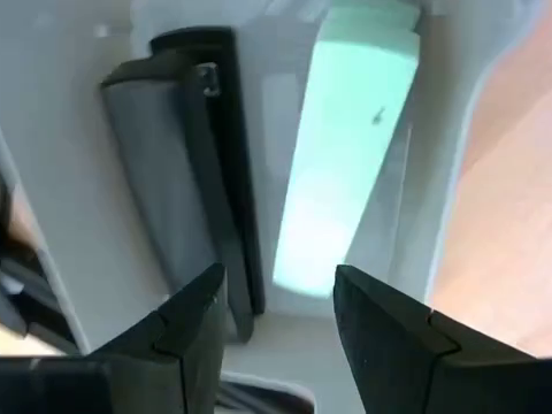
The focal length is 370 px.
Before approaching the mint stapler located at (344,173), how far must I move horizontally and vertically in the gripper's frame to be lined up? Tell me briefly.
Move 23 mm to the right and 25 mm up.
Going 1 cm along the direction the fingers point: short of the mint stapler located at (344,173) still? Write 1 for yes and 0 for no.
1
